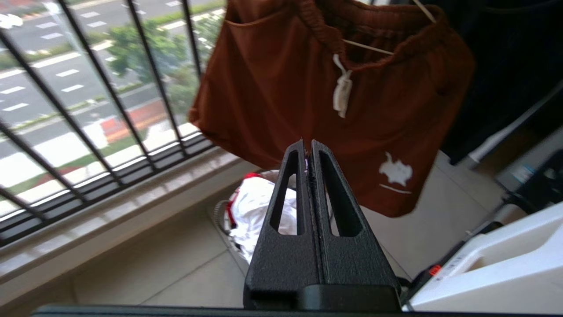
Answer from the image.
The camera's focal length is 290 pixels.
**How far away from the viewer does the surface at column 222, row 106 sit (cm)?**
60.3 centimeters

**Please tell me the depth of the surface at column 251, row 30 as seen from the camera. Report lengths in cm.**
46.7 centimeters

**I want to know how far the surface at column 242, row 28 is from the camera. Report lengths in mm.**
472 millimeters

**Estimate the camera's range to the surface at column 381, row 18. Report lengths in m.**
0.422 meters

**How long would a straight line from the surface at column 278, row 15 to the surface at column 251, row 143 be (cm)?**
28.5 centimeters

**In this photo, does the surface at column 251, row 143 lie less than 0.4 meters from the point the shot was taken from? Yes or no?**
No

